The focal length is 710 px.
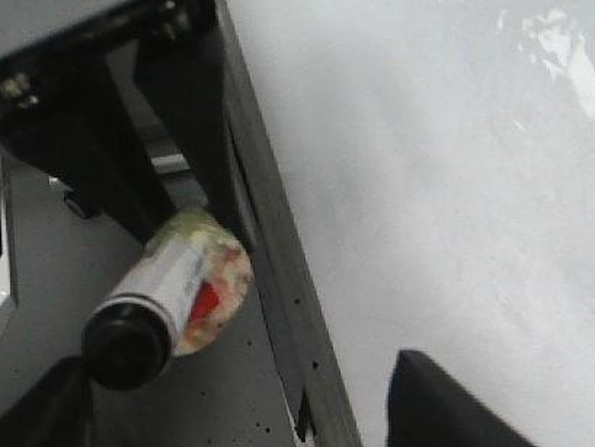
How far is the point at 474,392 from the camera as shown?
28.8cm

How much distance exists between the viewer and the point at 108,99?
0.175m

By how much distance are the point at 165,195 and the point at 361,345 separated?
0.158 metres

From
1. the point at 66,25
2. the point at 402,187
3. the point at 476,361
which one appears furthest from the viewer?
the point at 402,187

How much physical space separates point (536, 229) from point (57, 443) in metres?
0.234

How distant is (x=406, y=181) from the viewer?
13.07 inches

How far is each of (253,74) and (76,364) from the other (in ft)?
1.077

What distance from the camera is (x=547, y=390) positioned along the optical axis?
270 millimetres

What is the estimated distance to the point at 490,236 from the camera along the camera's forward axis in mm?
298

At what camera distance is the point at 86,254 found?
1.337 m

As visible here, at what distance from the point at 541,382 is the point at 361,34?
7.66 inches

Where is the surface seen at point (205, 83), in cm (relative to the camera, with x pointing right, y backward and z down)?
(-2.2, -17.2, -3.4)

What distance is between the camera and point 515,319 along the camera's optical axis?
0.928ft

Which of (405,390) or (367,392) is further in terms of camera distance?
(367,392)

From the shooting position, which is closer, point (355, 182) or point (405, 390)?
point (405, 390)

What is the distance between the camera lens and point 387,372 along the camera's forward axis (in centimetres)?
31.6

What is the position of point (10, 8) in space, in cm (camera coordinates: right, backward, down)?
(-3.5, -8.5, -2.6)

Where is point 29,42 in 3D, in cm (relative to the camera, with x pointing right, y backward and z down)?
(-3.5, -9.2, -2.4)

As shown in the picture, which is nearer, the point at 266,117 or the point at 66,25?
the point at 66,25

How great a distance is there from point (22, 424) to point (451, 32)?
0.292 m

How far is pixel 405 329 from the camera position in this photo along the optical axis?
314mm

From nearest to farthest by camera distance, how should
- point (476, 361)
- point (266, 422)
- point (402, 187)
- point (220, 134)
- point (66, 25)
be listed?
point (66, 25) < point (220, 134) < point (476, 361) < point (402, 187) < point (266, 422)

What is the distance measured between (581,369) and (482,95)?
121mm
